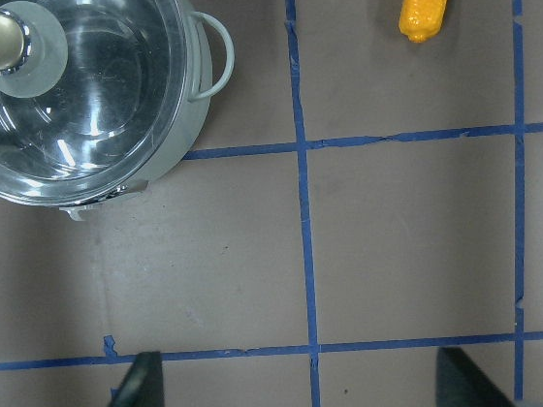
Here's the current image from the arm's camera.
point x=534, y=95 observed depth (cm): 48
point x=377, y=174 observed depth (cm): 50
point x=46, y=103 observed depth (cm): 46
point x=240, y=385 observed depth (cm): 54
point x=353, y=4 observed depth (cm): 47
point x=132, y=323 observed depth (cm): 54
